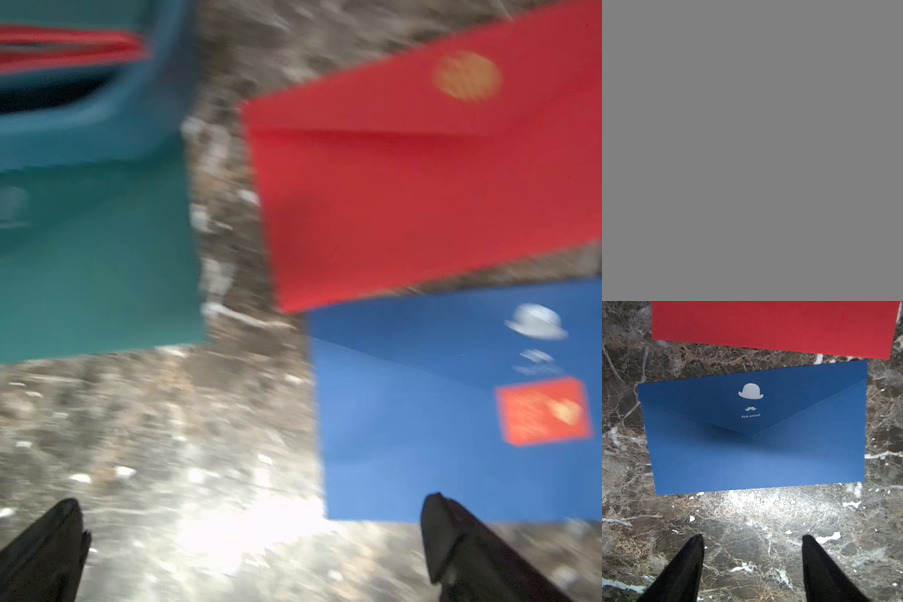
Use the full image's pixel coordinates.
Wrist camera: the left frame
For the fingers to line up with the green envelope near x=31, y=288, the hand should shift 5.3in left.
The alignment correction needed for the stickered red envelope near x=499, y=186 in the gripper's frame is 4.9in right and 2.5in up.
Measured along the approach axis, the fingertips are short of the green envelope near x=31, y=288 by 5.1in.
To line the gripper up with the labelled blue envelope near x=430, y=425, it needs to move 3.6in right.
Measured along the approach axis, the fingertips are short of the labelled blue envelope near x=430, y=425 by 3.0in.
